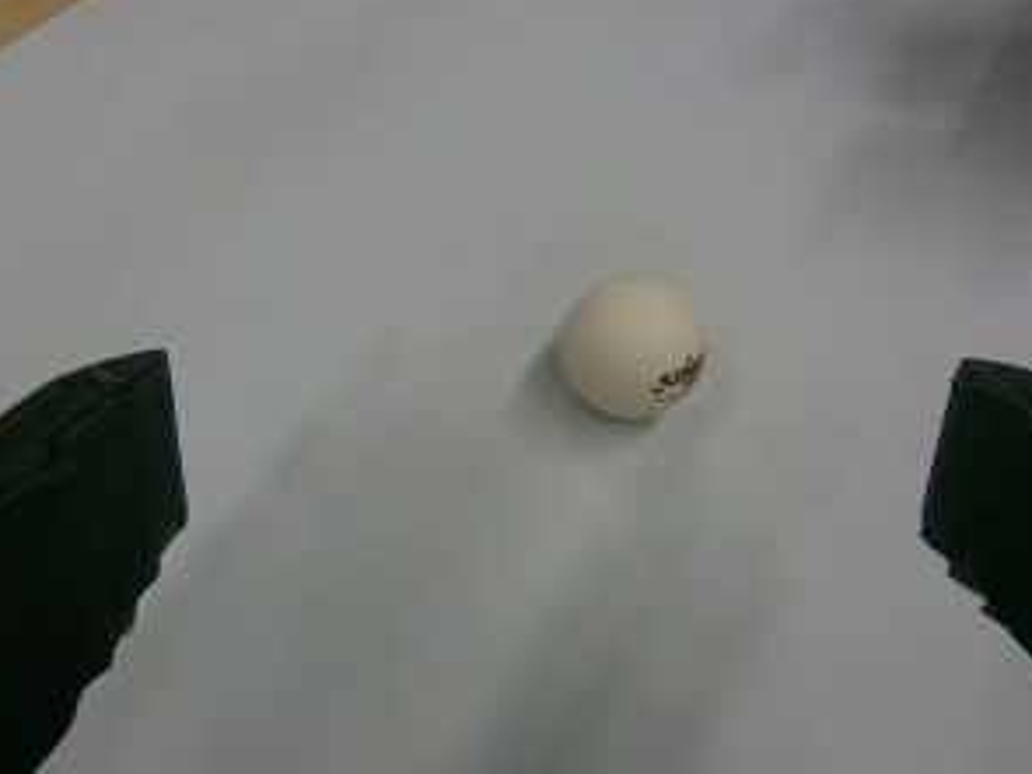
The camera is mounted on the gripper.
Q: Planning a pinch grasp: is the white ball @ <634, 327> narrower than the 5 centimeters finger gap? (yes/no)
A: Yes
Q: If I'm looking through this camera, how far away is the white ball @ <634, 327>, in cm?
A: Estimated at 19.7 centimeters.
